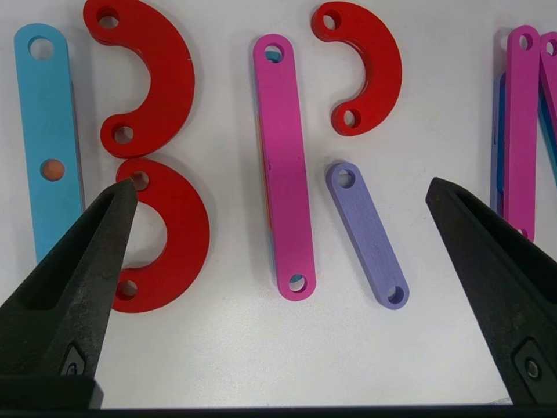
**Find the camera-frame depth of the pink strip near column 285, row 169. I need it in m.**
approx. 0.188 metres

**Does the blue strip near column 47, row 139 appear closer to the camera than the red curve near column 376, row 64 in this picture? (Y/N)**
Y

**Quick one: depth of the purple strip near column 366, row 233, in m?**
approx. 0.204 metres

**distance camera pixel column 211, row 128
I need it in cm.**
approx. 18.4 centimetres

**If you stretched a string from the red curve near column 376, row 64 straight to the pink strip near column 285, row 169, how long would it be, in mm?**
approx. 75 millimetres

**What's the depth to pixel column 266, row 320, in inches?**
approx. 7.8 inches

